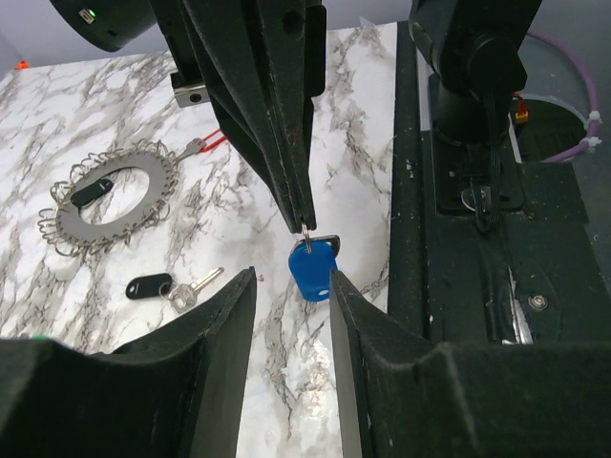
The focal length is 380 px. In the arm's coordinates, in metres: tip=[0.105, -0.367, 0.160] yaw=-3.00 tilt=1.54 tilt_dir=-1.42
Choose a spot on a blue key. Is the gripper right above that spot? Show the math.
Blue key: at (310, 267)
Where the gripper would land: (342, 385)
Gap right in the picture ≈ 0.003 m
Gap up in the picture ≈ 0.017 m
Picture right, in the arm's axes = (cos(yaw), sin(yaw)) = (cos(-3.00), sin(-3.00)) = (-0.990, -0.141)
Picture up, in the arm's axes = (-sin(yaw), cos(yaw)) = (0.141, -0.990)
Move = gap right × picture right + gap up × picture up = 0.003 × (-0.990, -0.141) + 0.017 × (0.141, -0.990) = (-0.001, -0.017) m
Goal = tip + move = (0.105, -0.367) + (-0.001, -0.017) = (0.104, -0.384) m
Length of the move = √((-0.001)² + (-0.017)²) = 0.017 m
Lined up (within 0.02 m)? 0.017 < 0.02, so yes
